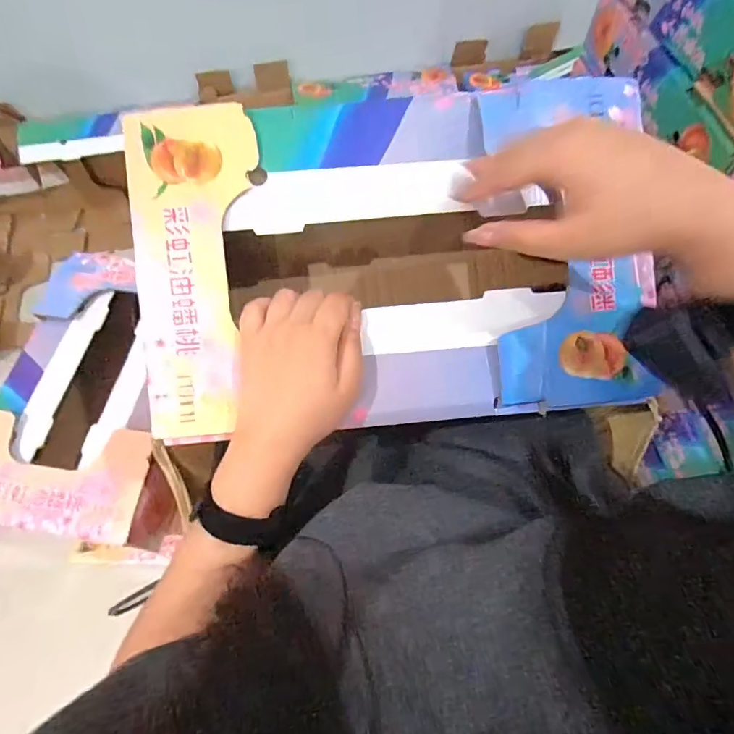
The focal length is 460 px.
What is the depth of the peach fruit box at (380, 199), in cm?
39.9
